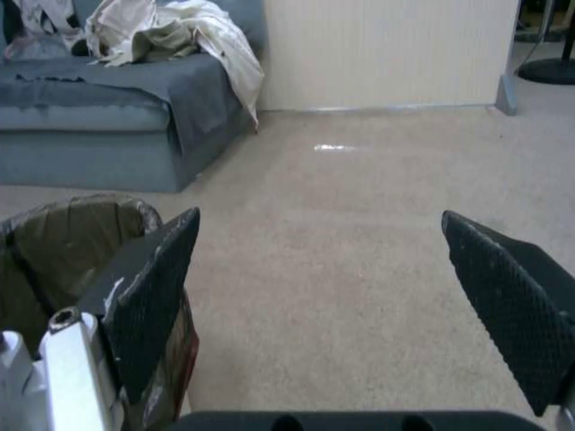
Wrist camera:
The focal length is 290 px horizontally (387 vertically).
depth of pixel x=424, y=96 = 135.0 centimeters
pixel x=291, y=124 observed depth = 135.8 centimeters
which nearer pixel x=529, y=157 vs pixel x=423, y=392 = pixel x=423, y=392
distance from camera to pixel x=23, y=296 = 35.9 centimeters
d(pixel x=321, y=193, pixel x=23, y=296) = 68.6 centimeters
lens-to-pixel x=321, y=193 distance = 87.8 centimeters
viewer distance to pixel x=538, y=184 = 81.2 centimeters
range pixel x=291, y=124 to pixel x=538, y=184 = 91.0 centimeters
